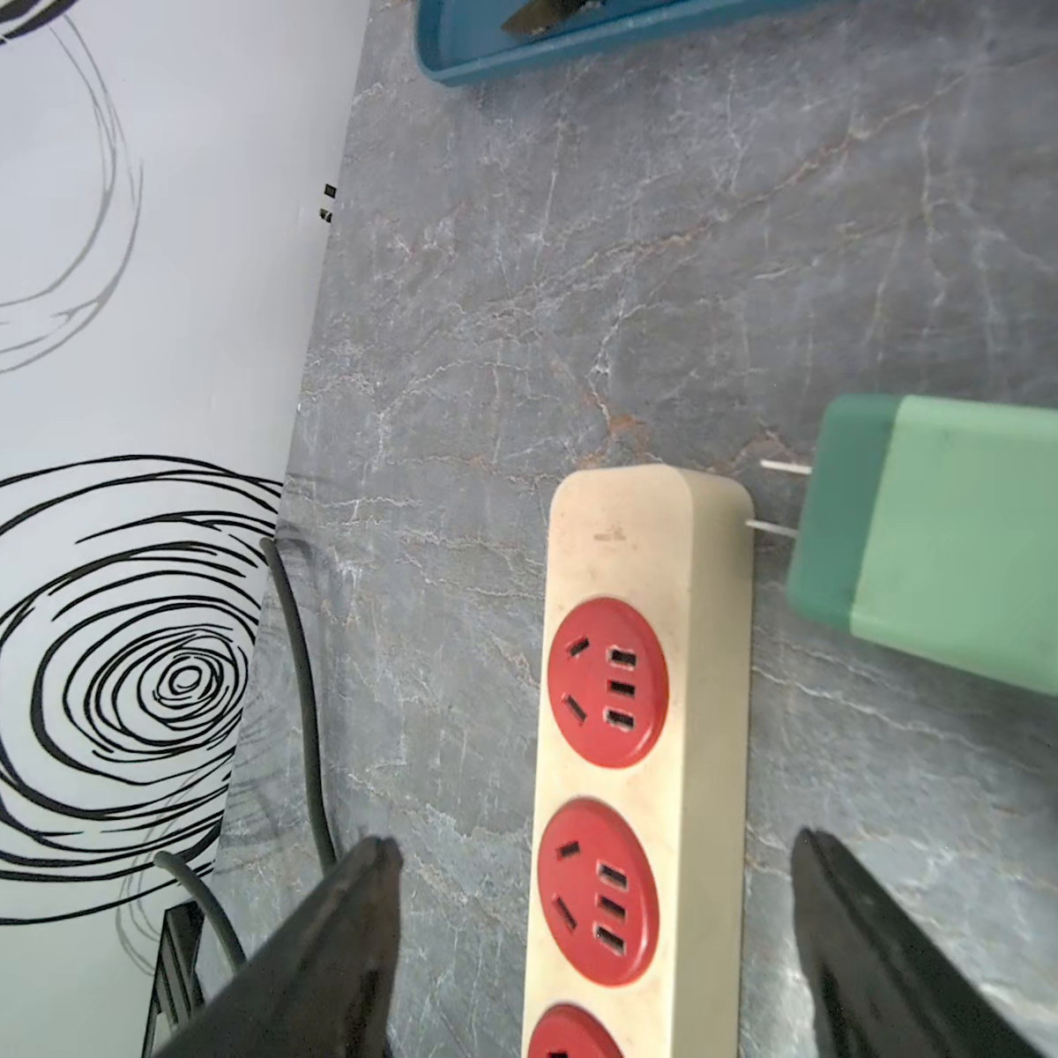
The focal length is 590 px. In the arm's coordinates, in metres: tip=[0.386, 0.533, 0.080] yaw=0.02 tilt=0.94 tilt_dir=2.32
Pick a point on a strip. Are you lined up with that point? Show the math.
Strip: at (646, 547)
Where the gripper would land, going straight down: (773, 798)
Error right in the image ≈ -0.013 m
Error up in the image ≈ 0.052 m
Image right, in the arm's axes = (cos(yaw), sin(yaw)) = (cos(0.02), sin(0.02)) = (1.000, 0.020)
Image up, in the arm's axes = (-sin(yaw), cos(yaw)) = (-0.020, 1.000)
Move = error right × image right + error up × image up = -0.013 × (1.000, 0.020) + 0.052 × (-0.020, 1.000) = (-0.014, 0.052) m
Target = tip + move = (0.386, 0.533) + (-0.014, 0.052) = (0.372, 0.585) m
Distance to move = √((-0.014)² + 0.052²) = 0.054 m
Lined up (within 0.02 m)? 0.054 ≥ 0.02, so no
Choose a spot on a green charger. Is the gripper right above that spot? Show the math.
Green charger: at (977, 547)
Where the gripper would land, going straight down: (773, 798)
Error right in the image ≈ 0.051 m
Error up in the image ≈ 0.047 m
Image right, in the arm's axes = (cos(yaw), sin(yaw)) = (cos(0.02), sin(0.02)) = (1.000, 0.020)
Image up, in the arm's axes = (-sin(yaw), cos(yaw)) = (-0.020, 1.000)
Move = error right × image right + error up × image up = 0.051 × (1.000, 0.020) + 0.047 × (-0.020, 1.000) = (0.050, 0.048) m
Target = tip + move = (0.386, 0.533) + (0.050, 0.048) = (0.436, 0.581) m
Distance to move = √(0.050² + 0.048²) = 0.069 m
Lined up (within 0.02 m)? 0.069 ≥ 0.02, so no
